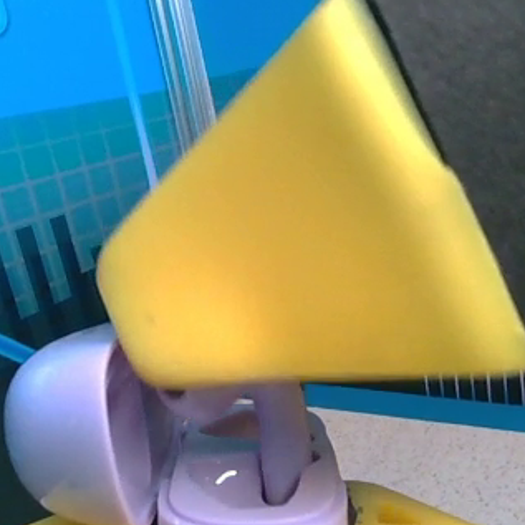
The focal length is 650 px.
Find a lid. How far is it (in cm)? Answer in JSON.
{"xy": [88, 433], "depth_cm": 6.3}
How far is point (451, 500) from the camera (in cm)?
57.1
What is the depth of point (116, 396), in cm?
6.7
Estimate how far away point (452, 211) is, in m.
0.05
